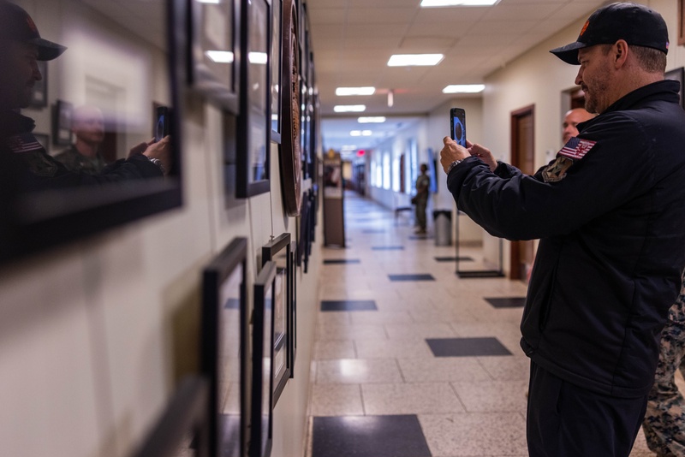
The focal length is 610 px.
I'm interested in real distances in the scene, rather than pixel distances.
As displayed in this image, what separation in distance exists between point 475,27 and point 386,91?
14.8ft

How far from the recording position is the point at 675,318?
2.31 metres

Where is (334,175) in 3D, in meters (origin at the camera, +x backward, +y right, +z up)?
(-11.34, -0.15, 0.99)

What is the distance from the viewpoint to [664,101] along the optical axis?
1.52m

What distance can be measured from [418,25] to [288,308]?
4.66 meters

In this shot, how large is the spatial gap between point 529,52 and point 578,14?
61.8 inches

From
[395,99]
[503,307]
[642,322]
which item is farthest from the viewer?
[395,99]

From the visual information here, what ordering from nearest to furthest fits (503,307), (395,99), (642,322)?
(642,322) → (503,307) → (395,99)

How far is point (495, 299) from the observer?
619 cm

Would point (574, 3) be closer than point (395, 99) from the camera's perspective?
Yes

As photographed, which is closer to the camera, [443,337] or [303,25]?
[303,25]

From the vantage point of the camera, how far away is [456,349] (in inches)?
175

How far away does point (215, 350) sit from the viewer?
0.53 meters

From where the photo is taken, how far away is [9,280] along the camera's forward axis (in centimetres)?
29

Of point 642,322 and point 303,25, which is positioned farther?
point 303,25

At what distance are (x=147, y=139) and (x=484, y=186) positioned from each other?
3.87ft

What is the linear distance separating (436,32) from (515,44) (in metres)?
1.10

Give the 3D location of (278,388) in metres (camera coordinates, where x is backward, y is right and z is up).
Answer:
(-1.25, -0.13, -0.33)

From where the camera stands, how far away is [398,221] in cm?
1622

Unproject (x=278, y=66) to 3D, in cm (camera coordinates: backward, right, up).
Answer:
(-126, -13, 33)

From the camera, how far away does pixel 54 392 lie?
0.33 meters

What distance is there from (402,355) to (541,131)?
10.9ft

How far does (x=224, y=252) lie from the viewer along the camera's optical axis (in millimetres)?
631
